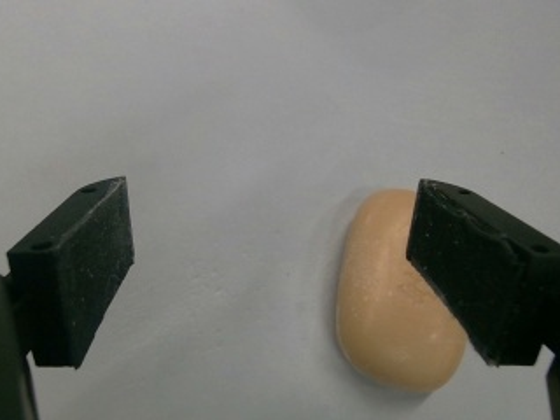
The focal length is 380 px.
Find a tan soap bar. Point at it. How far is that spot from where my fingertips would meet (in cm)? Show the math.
Where the fingertips would meet: at (263, 193), depth ≈ 10.8 cm
Tan soap bar: at (403, 338), depth ≈ 15.3 cm
Ahead = object depth − fingertip depth = 15.3 − 10.8 = 4.5 cm
Right of the fingertips ≈ 5.8 cm
Down from the fingertips ≈ 5.6 cm
Distance = √(ahead² + right² + down²) = √(4.5² + 5.8² + 5.6²) = 9.2 cm
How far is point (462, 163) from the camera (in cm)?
22.4
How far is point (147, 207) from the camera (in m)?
0.190
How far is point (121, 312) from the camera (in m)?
0.168
